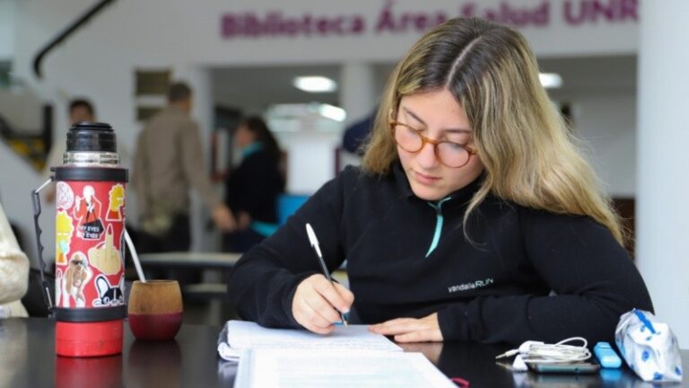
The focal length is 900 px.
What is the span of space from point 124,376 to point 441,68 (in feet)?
2.51

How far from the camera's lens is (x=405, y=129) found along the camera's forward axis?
5.06 feet

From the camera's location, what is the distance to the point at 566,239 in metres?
1.51

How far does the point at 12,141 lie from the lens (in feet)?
27.3

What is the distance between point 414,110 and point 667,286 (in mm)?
2226

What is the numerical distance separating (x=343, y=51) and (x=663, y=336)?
7140mm

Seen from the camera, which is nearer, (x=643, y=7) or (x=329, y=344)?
(x=329, y=344)

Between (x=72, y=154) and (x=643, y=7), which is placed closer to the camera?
(x=72, y=154)

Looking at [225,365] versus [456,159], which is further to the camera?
[456,159]

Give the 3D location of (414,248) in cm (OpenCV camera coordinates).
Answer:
(13, 10, 165)

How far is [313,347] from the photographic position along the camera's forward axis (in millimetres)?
1225

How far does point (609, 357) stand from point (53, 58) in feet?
26.9

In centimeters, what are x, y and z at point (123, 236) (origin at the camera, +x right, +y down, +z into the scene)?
(-29, 6, 116)

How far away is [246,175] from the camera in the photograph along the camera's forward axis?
640cm

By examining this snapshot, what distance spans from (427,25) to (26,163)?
3.81 m

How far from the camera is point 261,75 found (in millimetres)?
9742

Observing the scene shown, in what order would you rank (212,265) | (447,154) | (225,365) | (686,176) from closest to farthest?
1. (225,365)
2. (447,154)
3. (686,176)
4. (212,265)

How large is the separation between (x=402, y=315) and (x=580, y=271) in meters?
0.34

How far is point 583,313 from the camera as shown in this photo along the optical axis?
139 centimetres

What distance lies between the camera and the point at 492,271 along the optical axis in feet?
5.22

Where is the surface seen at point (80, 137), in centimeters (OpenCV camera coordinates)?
(-33, -7, 113)

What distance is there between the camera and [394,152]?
1744 millimetres

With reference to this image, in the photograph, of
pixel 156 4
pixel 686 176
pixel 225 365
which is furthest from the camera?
pixel 156 4
